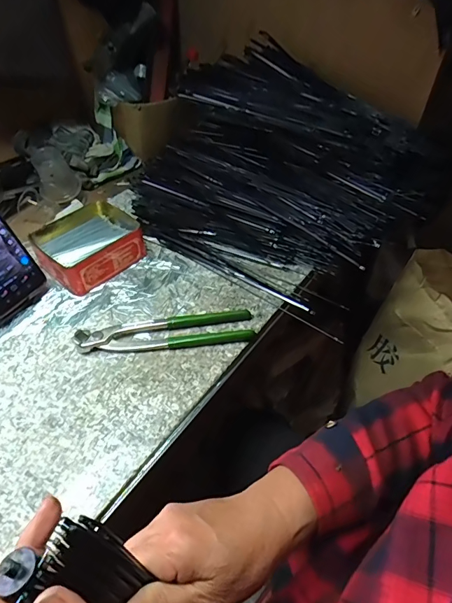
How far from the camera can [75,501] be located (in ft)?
1.116

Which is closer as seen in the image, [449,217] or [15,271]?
[15,271]

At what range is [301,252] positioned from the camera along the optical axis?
54.5 cm

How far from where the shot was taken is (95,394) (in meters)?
0.412

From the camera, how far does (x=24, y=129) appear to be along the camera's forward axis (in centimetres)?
73.7

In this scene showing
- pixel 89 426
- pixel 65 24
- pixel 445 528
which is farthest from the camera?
pixel 65 24

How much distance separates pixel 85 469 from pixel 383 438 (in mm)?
264

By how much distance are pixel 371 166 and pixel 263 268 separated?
0.219 meters

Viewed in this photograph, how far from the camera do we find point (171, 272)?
0.542 m

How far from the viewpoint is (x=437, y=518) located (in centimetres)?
23.9

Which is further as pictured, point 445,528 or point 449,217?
point 449,217

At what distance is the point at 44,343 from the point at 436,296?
1.884 ft

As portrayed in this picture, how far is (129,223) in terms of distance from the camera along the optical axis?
0.560 m

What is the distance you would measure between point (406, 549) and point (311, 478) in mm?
76

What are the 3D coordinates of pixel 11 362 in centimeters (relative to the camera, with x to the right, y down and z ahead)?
(-23.9, 6.7, 43.9)

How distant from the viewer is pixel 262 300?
0.506m

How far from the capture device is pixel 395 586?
0.229 metres

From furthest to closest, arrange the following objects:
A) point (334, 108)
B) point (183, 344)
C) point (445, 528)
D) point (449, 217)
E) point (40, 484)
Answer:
point (449, 217)
point (334, 108)
point (183, 344)
point (40, 484)
point (445, 528)

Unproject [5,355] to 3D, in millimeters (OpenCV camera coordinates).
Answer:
(-249, 61, 445)

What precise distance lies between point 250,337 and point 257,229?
0.177 meters

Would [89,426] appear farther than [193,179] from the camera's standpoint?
No

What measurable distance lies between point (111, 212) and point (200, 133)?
0.199 m

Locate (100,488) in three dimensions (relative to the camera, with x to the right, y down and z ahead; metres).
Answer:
(-0.111, 0.165, 0.347)
